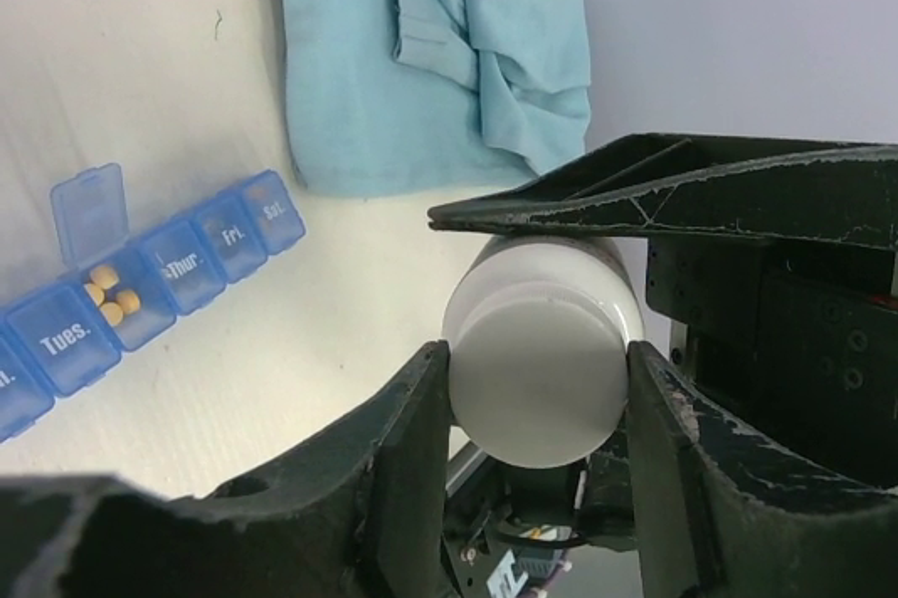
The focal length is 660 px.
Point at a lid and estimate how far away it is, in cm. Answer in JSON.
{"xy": [88, 202], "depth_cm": 24.0}
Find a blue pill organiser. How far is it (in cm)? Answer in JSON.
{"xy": [58, 341], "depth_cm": 24.1}
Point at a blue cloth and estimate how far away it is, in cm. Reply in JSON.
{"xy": [439, 61], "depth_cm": 48.7}
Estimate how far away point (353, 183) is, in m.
0.405
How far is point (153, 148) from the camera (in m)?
0.303
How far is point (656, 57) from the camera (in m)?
0.656
